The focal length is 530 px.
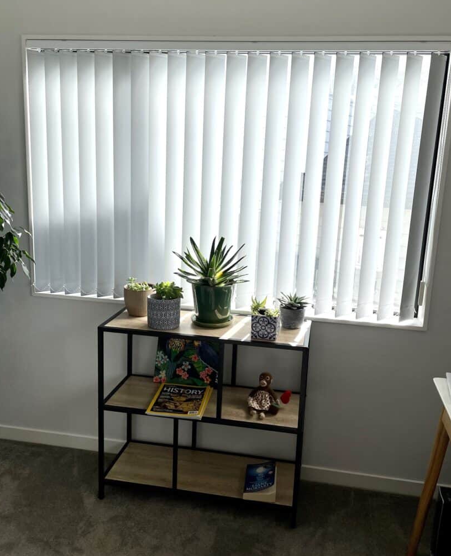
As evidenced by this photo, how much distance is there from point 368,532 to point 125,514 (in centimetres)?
101

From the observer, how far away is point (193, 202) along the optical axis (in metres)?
2.36

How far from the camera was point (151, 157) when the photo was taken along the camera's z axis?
2.35 meters

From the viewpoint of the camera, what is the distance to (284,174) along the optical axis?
2.26m

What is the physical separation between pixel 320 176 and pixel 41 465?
1861mm

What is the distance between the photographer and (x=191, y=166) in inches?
91.5

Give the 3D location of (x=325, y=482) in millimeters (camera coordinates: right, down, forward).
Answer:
(469, 954, 2487)

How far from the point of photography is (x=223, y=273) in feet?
7.15

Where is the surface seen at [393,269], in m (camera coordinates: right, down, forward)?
(0.71, -0.04, 2.25)

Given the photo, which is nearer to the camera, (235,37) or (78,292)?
(235,37)

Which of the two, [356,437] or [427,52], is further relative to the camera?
[356,437]

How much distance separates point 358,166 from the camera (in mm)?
2207

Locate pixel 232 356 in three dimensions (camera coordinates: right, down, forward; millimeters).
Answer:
(31, 357, 2427)

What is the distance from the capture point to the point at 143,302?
2.26 meters

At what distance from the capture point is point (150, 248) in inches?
95.5

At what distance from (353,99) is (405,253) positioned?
67 centimetres

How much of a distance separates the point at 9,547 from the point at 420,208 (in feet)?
6.86

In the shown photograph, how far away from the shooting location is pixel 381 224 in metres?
2.24

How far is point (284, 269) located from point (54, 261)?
109 cm

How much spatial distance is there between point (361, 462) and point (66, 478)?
4.46 feet
